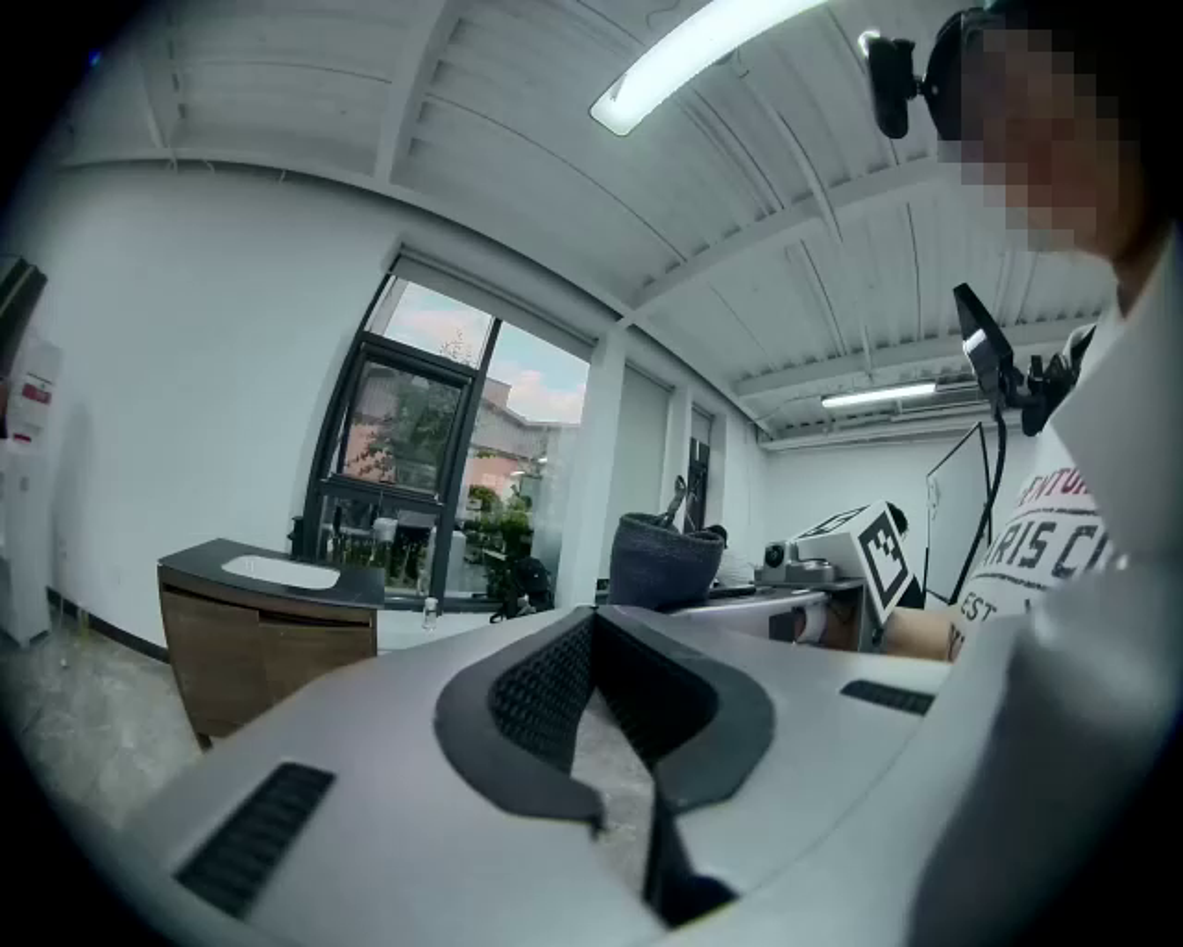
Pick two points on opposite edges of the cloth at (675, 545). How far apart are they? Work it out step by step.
Real span ≈ 5.5 cm
Edge pixels: (613, 536), (721, 553)
Apparent span = √((721 − 613)² + (553 − 536)²) = 109 px
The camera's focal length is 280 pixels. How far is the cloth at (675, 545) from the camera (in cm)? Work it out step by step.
Distance = focal length × real span / apparent span = 280 × 5.5 / 109 = 14.1 cm
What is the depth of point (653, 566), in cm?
13.3
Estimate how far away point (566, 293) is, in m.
1.816
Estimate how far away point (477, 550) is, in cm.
177.2
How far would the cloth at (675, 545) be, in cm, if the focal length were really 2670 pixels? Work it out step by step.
Distance = focal length × real span / apparent span = 2670 × 5.5 / 109 = 134.7 cm
